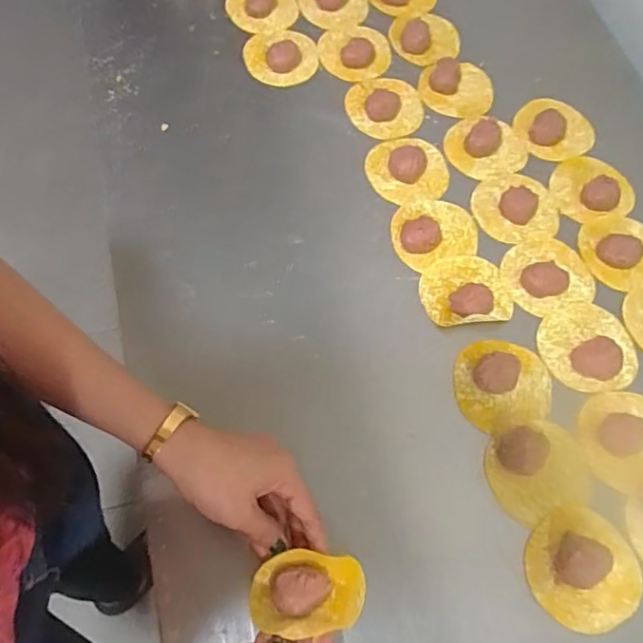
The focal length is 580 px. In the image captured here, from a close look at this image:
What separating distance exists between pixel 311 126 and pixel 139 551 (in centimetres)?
93.8

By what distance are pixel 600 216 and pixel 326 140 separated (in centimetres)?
28.3

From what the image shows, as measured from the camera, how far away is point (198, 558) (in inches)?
17.44

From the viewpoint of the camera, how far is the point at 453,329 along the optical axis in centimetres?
52.2

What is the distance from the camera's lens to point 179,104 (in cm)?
61.7

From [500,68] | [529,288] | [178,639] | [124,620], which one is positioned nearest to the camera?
[178,639]

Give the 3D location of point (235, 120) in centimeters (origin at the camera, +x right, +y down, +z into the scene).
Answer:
(-9.2, -21.5, 60.9)

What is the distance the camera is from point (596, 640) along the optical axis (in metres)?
0.439

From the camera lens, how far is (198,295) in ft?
1.694

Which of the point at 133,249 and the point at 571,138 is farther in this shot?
the point at 571,138

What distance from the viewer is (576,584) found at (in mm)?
441

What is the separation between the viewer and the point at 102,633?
107.3 centimetres

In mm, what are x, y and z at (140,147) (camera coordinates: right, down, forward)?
(-187, -179, 584)

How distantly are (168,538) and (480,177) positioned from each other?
1.465ft

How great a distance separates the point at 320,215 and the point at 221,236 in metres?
0.098

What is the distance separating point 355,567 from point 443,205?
33.9cm

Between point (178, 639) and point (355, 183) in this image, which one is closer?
point (178, 639)

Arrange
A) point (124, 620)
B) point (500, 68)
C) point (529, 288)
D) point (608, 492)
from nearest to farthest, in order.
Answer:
1. point (608, 492)
2. point (529, 288)
3. point (500, 68)
4. point (124, 620)

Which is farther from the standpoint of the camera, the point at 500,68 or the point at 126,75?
the point at 500,68

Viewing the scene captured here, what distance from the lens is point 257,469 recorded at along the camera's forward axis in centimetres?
39.2

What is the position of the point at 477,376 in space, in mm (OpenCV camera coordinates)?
(132, 46, 502)

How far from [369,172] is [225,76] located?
7.83 inches

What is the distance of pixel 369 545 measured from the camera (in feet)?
1.496
